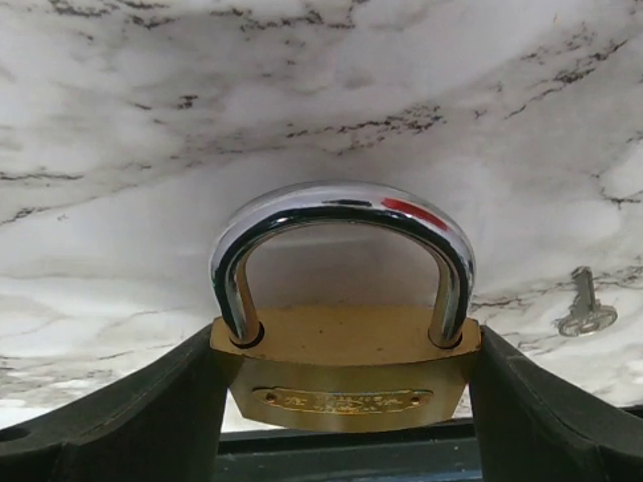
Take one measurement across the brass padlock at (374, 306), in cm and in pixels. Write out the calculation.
Real size ≈ 5.7 cm
Edges: (221, 306), (468, 306)
Size in pixels = 468 - 221 = 247 px
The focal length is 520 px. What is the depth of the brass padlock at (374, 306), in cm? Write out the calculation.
Depth = focal length · real size / size in pixels = 520 · 5.7 / 247 = 12.0 cm
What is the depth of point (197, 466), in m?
0.111
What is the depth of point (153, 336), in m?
0.161
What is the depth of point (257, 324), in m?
0.131
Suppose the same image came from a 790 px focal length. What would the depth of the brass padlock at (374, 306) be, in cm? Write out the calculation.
Depth = focal length · real size / size in pixels = 790 · 5.7 / 247 = 18.2 cm
